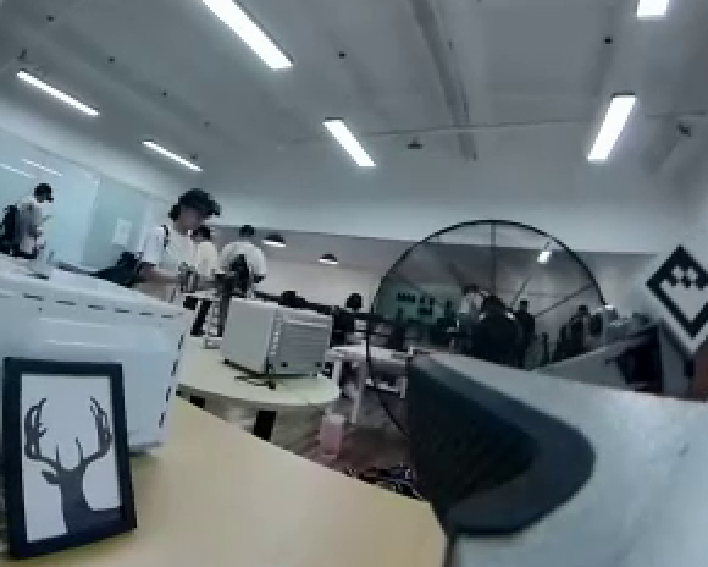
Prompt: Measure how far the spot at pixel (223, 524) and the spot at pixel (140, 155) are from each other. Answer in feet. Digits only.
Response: 20.0

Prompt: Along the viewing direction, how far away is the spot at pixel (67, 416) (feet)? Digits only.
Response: 1.1

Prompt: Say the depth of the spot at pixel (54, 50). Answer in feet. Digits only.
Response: 10.7

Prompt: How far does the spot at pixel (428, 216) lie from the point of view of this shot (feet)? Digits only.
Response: 18.0

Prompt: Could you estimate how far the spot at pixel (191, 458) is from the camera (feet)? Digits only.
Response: 2.0

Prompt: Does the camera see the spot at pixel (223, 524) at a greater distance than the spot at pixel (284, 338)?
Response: No.

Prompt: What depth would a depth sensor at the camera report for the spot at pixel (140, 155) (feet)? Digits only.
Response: 16.6

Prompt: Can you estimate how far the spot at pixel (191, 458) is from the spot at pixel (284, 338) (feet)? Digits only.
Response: 2.8

